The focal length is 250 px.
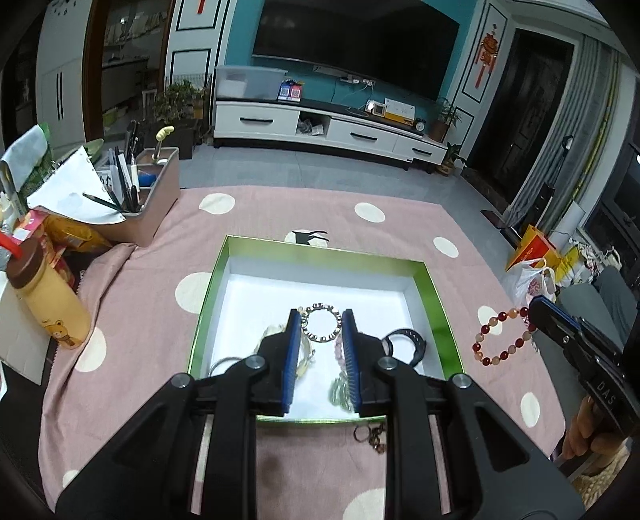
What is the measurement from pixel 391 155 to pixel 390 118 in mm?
362

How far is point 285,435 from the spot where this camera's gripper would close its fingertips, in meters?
0.171

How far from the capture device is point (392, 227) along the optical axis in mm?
517

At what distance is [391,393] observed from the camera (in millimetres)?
66

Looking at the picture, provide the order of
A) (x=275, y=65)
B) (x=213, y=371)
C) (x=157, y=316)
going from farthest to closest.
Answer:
1. (x=275, y=65)
2. (x=157, y=316)
3. (x=213, y=371)

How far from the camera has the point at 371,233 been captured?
0.482m

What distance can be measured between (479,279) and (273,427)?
19.34 inches

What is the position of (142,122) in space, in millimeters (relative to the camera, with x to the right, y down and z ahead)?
(-312, -230, 300)

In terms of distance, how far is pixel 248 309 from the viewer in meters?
0.300

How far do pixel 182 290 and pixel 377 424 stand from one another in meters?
0.297

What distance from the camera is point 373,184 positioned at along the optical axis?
1.704 metres

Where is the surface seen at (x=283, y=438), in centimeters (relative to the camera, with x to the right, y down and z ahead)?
(-3.7, 18.9, 19.8)

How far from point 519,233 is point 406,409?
2.466 metres

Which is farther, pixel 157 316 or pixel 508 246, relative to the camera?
pixel 508 246

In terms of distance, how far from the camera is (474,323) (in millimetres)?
365

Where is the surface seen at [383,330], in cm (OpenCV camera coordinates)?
(8.7, 10.6, 32.0)

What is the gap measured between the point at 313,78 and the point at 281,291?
193.6cm

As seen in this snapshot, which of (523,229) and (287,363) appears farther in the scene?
(523,229)

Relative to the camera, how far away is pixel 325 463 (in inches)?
7.23

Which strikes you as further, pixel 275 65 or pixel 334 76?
pixel 334 76

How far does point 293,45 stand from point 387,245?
1.798 meters

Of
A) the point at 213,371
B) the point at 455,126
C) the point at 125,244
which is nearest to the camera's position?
the point at 213,371

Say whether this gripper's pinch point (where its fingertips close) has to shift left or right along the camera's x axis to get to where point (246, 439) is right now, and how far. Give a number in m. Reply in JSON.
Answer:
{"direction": "left", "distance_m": 0.018}

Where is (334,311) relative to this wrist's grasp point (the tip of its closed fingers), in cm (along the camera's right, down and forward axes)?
(0.8, -0.3, 0.3)

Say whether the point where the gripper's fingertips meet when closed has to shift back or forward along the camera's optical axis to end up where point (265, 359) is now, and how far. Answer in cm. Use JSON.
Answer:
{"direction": "back", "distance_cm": 5.1}

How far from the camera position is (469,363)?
30.2 centimetres

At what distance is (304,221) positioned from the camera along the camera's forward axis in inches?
18.12
